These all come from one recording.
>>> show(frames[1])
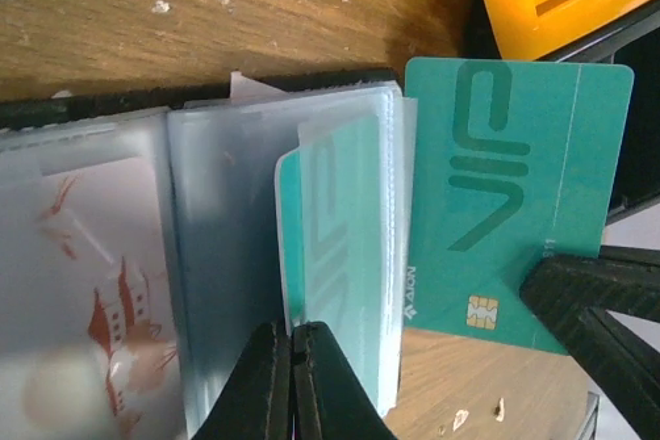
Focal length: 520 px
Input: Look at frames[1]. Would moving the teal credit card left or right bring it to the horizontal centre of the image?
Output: left
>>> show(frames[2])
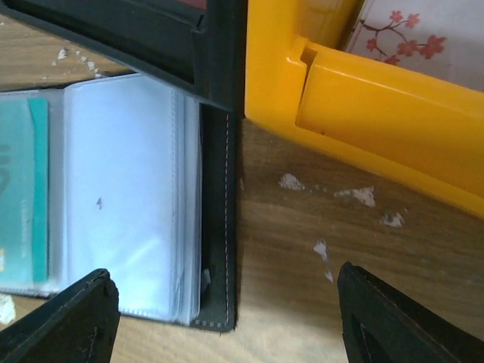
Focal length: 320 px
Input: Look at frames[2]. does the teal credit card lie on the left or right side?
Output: left
